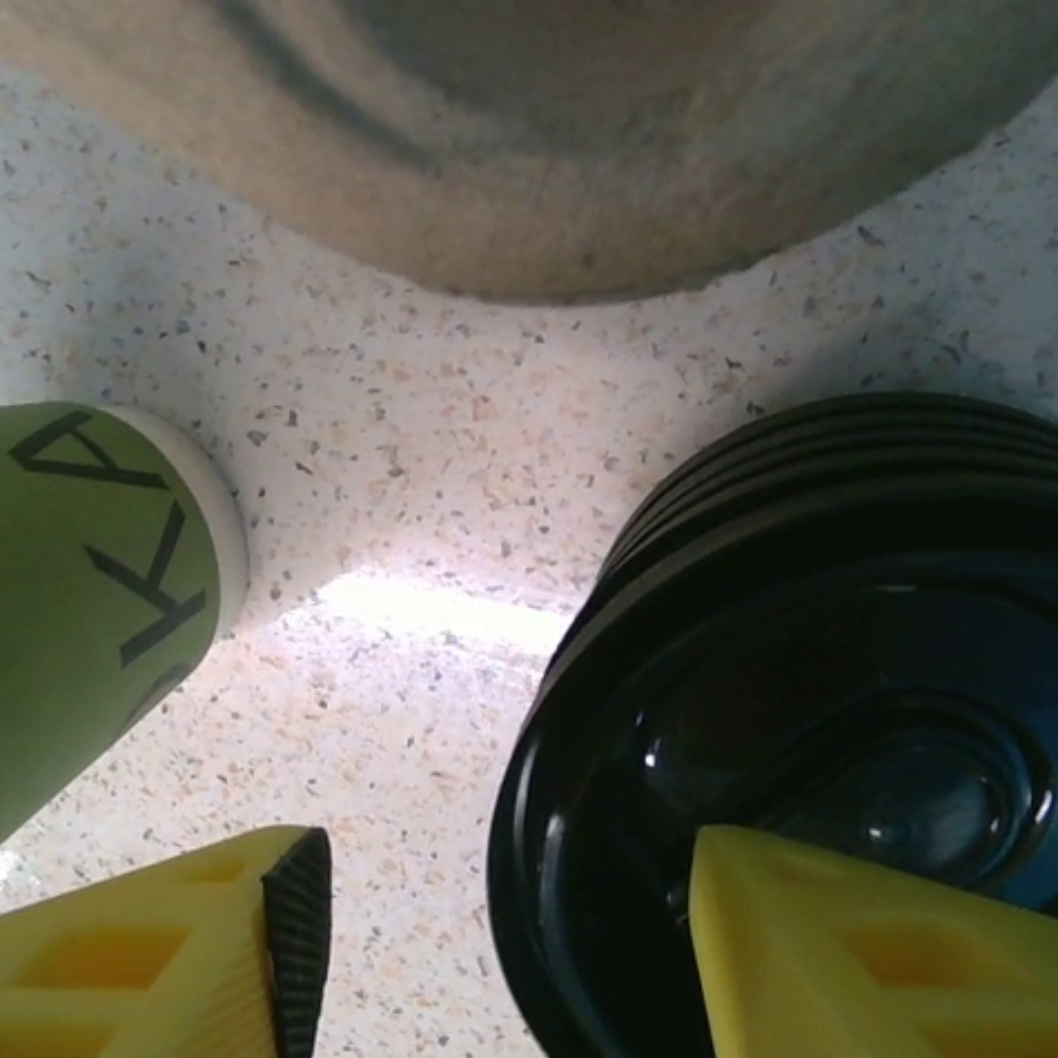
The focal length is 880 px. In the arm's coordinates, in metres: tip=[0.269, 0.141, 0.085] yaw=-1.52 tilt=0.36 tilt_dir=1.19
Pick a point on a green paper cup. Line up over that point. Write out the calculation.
Green paper cup: at (5, 578)
Where the gripper would land: (513, 848)
Gap right in the picture ≈ -0.080 m
Gap up in the picture ≈ 0.019 m
Picture right, in the arm's axes = (cos(yaw), sin(yaw)) = (cos(-1.52), sin(-1.52)) = (0.051, -0.999)
Picture up, in the arm's axes = (-sin(yaw), cos(yaw)) = (0.999, 0.051)
Move = gap right · picture right + gap up · picture up = -0.080 · (0.051, -0.999) + 0.019 · (0.999, 0.051) = (0.015, 0.081) m
Goal = tip + move = (0.269, 0.141) + (0.015, 0.081) = (0.284, 0.222) m
Distance to move = √(0.015² + 0.081²) = 0.082 m
Already lined up (within 0.02 m)? 0.082 ≥ 0.02, so no
